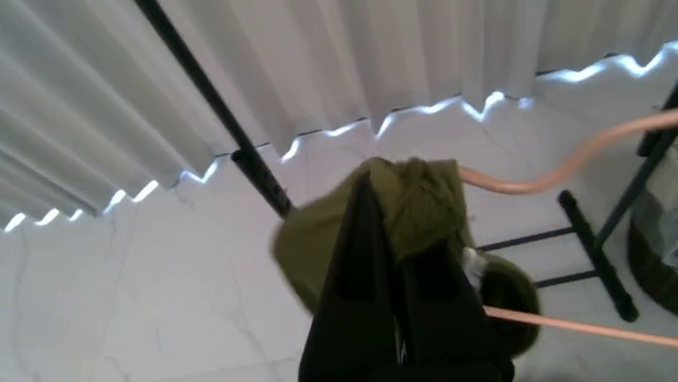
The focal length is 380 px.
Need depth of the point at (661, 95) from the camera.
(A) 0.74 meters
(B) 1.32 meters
B
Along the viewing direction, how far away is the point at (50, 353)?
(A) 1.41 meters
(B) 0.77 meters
A
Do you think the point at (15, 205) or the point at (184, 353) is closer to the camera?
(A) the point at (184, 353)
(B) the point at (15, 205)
A
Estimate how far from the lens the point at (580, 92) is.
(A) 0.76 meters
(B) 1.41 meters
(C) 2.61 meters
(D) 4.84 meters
B
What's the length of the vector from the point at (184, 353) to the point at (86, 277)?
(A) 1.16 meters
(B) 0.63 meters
B
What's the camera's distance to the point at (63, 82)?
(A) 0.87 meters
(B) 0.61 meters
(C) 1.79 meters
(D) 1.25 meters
D
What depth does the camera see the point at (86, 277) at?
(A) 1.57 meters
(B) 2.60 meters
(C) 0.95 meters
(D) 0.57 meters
A
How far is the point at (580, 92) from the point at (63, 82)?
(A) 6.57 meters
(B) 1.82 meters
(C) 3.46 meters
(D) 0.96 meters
B
